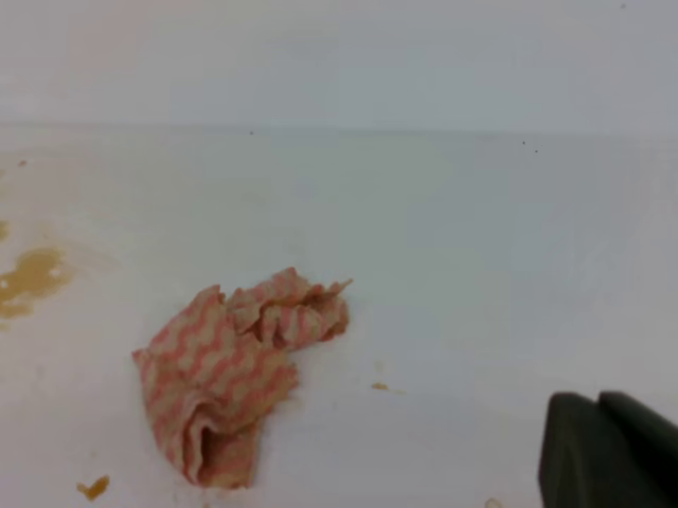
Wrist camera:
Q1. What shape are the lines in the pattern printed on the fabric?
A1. The lines are wavy zigzags.

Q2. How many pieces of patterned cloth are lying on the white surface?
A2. There is one piece of patterned cloth.

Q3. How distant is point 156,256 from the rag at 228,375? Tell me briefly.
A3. Just about 6.0 inches.

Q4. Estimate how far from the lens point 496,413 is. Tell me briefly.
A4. Roughly 13.7 inches from the viewpoint.

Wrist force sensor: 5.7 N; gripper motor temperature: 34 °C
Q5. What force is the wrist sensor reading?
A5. The wrist force sensor reads 5.7 N.

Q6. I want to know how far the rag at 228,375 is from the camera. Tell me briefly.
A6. Roughly 13.6 inches from the viewpoint.

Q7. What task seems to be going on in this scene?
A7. It looks like a spill on a white surface is being wiped up.

